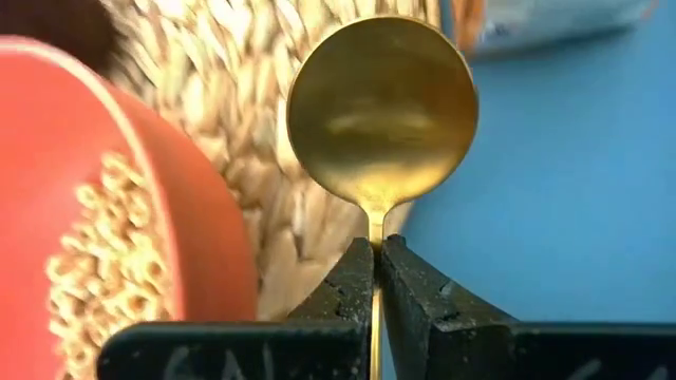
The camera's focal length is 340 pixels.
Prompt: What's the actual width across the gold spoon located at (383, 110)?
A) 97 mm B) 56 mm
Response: B)

